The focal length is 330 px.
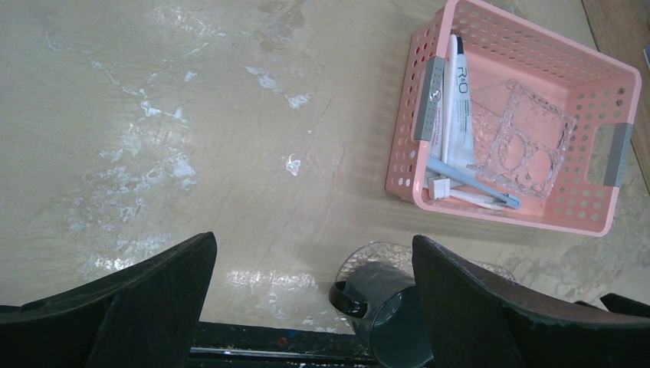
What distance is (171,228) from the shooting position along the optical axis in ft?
1.061

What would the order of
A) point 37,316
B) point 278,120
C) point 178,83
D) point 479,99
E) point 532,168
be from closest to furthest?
point 37,316 → point 178,83 → point 278,120 → point 479,99 → point 532,168

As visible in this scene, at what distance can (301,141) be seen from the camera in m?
0.357

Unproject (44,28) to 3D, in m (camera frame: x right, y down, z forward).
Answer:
(-0.240, -0.132, 0.276)

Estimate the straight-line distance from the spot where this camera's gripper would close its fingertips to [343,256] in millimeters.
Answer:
247

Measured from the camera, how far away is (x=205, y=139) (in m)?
0.326

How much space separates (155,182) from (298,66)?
184mm

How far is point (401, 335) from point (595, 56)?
0.384 m

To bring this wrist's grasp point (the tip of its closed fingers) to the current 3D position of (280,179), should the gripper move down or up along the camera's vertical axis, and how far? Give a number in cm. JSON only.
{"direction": "up", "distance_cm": 3.1}

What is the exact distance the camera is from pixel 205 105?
0.323m

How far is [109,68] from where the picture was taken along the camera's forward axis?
0.963ft

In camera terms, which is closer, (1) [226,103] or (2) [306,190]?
(1) [226,103]

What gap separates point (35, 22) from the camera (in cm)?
27.4

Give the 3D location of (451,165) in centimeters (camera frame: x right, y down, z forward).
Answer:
(14.8, -2.3, 39.7)

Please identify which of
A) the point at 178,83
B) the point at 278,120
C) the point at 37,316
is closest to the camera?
the point at 37,316

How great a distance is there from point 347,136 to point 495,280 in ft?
0.969

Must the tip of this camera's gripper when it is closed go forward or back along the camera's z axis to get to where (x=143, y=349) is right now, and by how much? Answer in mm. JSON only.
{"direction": "back", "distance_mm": 58}

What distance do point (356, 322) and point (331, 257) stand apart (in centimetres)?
8.1

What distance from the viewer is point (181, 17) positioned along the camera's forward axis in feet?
1.011

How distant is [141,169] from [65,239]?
90 mm

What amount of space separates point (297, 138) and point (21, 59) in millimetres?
243

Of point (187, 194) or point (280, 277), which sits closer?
point (187, 194)

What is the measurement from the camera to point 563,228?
0.386 metres

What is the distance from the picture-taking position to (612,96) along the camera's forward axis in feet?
1.384

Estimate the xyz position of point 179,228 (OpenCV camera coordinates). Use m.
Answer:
(-0.148, 0.043, 0.326)

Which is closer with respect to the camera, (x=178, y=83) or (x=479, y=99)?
(x=178, y=83)

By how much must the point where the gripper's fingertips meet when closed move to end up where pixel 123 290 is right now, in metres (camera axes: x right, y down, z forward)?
(-0.045, 0.002, -0.066)
